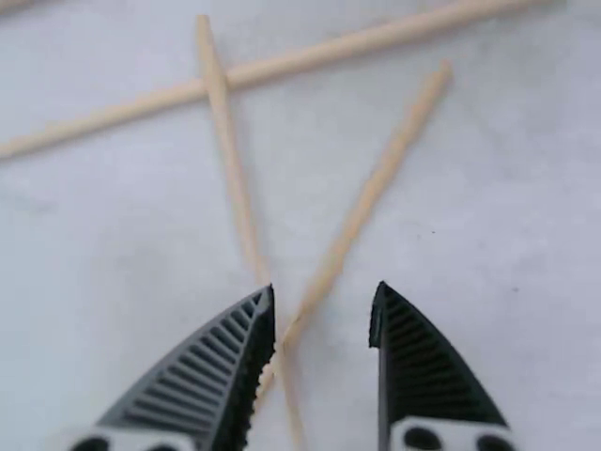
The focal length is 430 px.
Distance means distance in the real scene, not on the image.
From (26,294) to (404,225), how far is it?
17.3 cm

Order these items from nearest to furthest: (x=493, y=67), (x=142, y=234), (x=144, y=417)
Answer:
(x=144, y=417) < (x=493, y=67) < (x=142, y=234)

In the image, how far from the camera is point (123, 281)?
0.19m

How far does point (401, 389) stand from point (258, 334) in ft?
0.13

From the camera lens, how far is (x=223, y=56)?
0.14m

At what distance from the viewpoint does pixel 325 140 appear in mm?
151

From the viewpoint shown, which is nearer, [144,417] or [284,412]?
[144,417]

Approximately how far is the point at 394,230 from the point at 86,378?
0.551 feet

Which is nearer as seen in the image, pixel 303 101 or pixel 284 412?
pixel 303 101

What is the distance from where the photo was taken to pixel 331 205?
0.16 meters

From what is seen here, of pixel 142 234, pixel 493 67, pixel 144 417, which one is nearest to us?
pixel 144 417

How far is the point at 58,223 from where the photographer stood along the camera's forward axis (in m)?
0.18

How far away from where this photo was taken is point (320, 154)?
0.502ft

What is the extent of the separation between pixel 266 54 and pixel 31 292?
0.502 ft

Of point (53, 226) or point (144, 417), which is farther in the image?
point (53, 226)

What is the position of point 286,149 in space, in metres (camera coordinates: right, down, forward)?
(-0.002, -0.026, 0.154)

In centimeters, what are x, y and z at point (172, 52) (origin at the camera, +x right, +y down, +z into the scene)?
(-4.3, -6.0, 15.2)

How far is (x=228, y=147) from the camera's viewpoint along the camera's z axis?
0.510 feet

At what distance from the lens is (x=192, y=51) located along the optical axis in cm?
15.1

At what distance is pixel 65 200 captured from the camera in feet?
0.59

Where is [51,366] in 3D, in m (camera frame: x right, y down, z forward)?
(-0.121, 0.072, 0.213)

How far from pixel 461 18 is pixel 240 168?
3.43 inches

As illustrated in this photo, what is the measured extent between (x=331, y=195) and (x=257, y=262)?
0.139 ft
